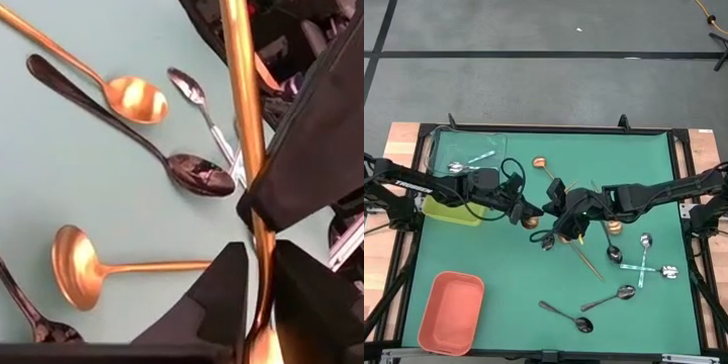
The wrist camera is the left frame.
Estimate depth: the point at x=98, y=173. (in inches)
12.0 in.

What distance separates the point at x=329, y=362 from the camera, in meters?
0.062 m.

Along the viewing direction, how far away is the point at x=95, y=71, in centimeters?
34.7 cm.

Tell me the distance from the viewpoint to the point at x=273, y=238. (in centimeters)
9.9 cm.

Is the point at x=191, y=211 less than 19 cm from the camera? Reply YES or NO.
NO.

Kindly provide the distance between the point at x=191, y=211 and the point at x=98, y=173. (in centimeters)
10.2 cm.

